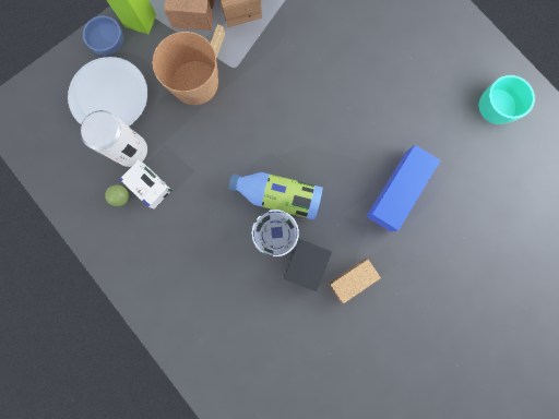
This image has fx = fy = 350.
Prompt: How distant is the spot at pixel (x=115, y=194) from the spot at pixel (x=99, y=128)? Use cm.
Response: 12.6

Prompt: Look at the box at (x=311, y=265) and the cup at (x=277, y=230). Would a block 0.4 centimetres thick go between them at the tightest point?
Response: Yes.

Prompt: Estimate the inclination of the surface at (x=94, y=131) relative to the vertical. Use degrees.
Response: 90

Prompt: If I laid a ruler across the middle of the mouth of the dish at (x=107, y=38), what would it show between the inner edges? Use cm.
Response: 6.8

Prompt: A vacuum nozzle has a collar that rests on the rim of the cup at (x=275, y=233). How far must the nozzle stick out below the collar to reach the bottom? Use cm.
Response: 7.9

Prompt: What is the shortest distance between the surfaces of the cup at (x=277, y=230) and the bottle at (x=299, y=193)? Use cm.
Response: 1.0

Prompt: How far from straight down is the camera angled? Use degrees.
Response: 7

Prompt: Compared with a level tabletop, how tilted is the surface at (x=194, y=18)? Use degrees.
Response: 89

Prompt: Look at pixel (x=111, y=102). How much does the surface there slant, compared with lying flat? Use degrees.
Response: 0

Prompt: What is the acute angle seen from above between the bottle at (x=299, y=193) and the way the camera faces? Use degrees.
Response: 76

